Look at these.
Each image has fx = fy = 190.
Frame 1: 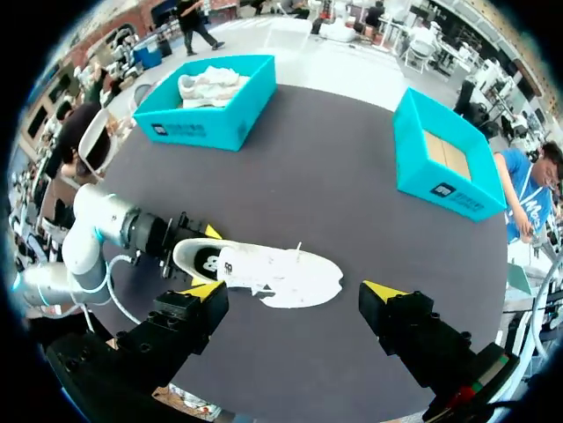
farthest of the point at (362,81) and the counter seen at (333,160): point at (362,81)
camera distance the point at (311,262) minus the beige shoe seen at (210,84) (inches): -5
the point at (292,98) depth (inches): 20
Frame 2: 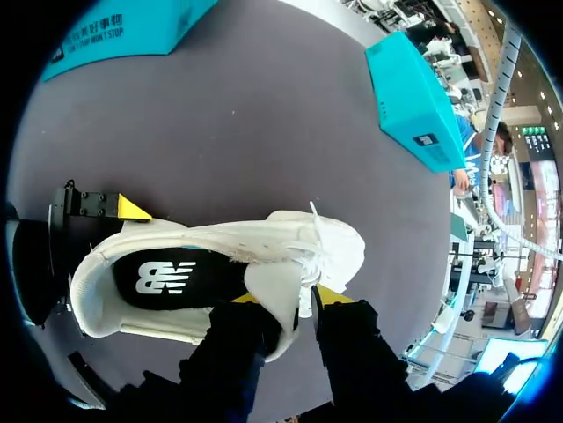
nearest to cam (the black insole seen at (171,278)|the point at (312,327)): black insole seen at (171,278)
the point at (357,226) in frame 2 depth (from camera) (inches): 11
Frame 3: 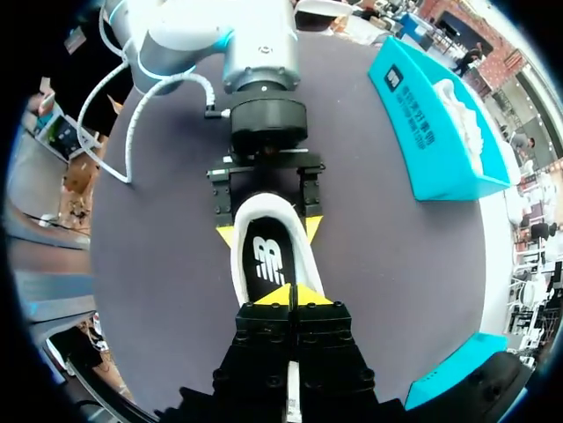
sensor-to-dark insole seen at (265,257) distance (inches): 8
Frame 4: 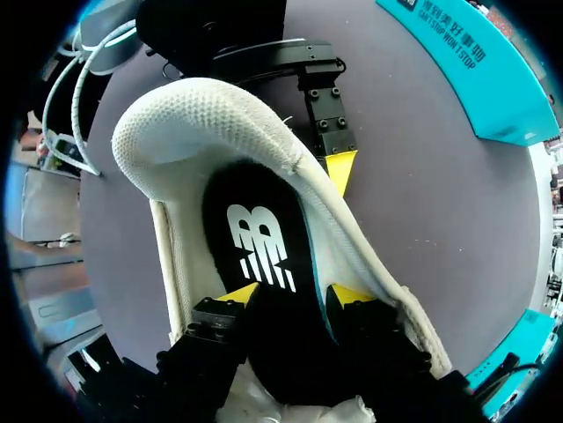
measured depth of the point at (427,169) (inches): 5
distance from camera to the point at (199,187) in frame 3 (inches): 10
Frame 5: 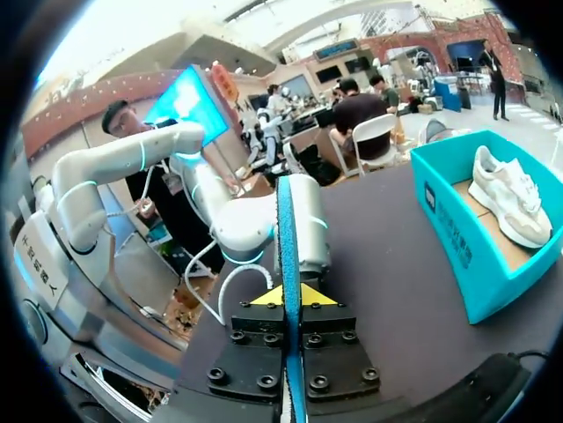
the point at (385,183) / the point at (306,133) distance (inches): 75
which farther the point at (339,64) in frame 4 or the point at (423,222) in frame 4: point at (423,222) in frame 4
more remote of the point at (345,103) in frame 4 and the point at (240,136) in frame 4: point at (345,103) in frame 4
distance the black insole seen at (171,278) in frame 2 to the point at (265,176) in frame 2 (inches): 6
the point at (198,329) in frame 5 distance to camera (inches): 16
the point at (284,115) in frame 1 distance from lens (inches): 19
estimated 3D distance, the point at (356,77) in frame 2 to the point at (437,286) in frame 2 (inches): 32
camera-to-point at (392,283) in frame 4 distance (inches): 3
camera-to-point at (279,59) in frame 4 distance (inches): 3
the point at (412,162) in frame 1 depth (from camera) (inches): 14
